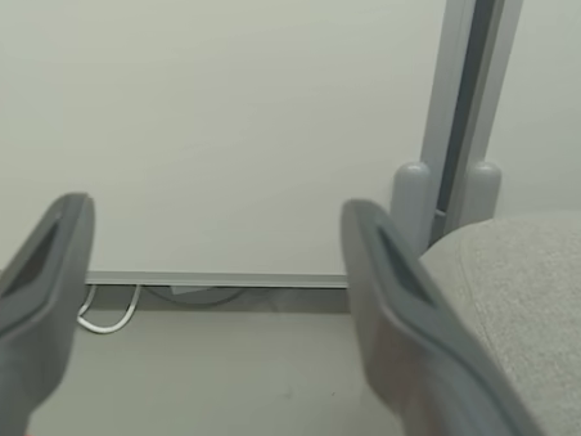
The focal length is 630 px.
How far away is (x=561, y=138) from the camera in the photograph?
731mm

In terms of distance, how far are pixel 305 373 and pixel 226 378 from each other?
95 mm

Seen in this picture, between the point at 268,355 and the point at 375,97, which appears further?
the point at 268,355

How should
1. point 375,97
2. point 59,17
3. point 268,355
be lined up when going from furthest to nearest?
point 268,355
point 375,97
point 59,17

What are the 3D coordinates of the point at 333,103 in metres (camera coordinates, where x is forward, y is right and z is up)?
(0.689, 0.045, 0.125)

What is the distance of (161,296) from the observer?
878mm

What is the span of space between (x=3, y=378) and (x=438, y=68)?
25.91 inches

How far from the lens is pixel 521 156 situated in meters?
0.742

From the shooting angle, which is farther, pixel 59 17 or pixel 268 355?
pixel 268 355

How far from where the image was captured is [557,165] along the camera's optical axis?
75.0 centimetres

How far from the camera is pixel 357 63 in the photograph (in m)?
0.667

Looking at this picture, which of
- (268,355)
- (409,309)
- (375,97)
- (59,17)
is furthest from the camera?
(268,355)

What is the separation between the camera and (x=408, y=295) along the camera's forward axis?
0.280 feet

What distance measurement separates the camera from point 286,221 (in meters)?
0.766

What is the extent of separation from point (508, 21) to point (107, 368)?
0.598 meters

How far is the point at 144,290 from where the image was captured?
88.6 centimetres

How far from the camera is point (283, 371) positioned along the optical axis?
78.1 centimetres

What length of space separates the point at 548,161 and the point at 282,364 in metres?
0.392

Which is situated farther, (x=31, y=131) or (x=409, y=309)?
(x=31, y=131)

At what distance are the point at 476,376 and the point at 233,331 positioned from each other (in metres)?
0.776

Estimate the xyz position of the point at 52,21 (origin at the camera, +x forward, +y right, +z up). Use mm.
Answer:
(617, -246, 203)

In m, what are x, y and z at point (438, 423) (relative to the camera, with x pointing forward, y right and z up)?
(0.071, 0.016, -0.022)

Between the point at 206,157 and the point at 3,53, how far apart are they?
0.808 feet
